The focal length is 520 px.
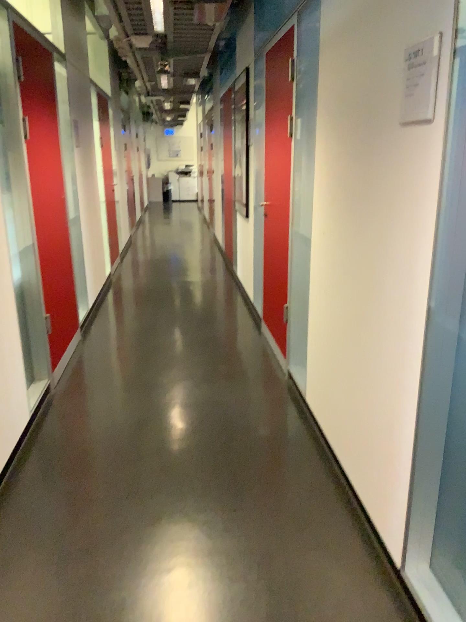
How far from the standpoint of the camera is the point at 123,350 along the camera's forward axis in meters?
3.89

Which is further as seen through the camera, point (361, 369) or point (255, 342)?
point (255, 342)

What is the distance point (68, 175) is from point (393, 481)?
3.12m

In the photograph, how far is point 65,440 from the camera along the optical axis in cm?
266

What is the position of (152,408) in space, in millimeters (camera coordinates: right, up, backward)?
(-455, -598, -2979)

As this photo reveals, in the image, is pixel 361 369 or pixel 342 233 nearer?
pixel 361 369

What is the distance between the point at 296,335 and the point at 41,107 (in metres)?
2.07

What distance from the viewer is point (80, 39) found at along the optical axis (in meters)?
4.49

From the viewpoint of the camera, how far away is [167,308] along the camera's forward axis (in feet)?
15.9

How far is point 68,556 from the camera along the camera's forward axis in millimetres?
1885

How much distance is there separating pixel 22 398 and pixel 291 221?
181cm

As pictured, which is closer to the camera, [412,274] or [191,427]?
[412,274]

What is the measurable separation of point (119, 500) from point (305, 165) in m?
1.99

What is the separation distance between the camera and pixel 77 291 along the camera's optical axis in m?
4.05

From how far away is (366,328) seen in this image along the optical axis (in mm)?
1970

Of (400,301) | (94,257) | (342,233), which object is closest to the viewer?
(400,301)

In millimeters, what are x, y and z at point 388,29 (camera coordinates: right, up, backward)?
(503, 884, -1667)

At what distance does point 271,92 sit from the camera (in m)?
3.66

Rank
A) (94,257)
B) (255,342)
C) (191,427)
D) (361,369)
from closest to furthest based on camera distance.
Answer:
(361,369) < (191,427) < (255,342) < (94,257)

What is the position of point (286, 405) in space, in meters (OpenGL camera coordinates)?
(0.31, -0.58, -2.97)

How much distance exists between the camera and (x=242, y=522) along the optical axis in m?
2.05

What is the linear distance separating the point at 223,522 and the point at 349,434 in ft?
2.12

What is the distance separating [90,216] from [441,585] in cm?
397
